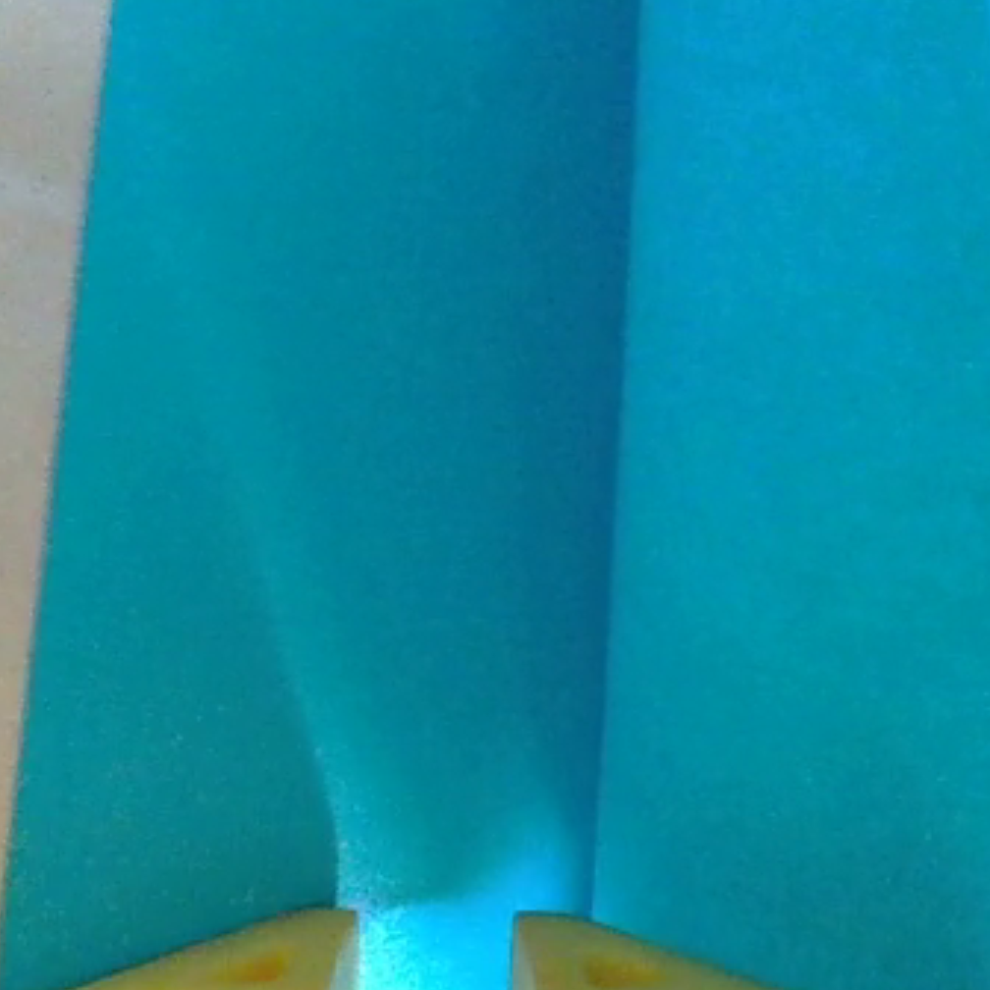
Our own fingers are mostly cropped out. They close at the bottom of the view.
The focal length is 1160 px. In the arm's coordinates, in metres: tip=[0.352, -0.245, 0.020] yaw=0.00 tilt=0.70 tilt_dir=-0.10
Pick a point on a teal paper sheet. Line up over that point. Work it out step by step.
Teal paper sheet: pixel (328, 608)
Where the gripper would land: (432, 966)
Offset right in the picture: about -0.006 m
Offset up in the picture: about 0.034 m
Picture right, in the arm's axes = (cos(yaw), sin(yaw)) = (cos(0.00), sin(0.00)) = (1.000, 0.000)
Picture up, in the arm's axes = (-sin(yaw), cos(yaw)) = (0.000, 1.000)
Move = offset right * picture right + offset up * picture up = -0.006 * (1.000, 0.000) + 0.034 * (0.000, 1.000) = (-0.006, 0.034) m
Goal = tip + move = (0.352, -0.245) + (-0.006, 0.034) = (0.346, -0.211) m
Length of the move = sqrt((-0.006)^2 + 0.034^2) = 0.035 m
Lined up already (within 0.02 m)? 0.035 >= 0.02, so no
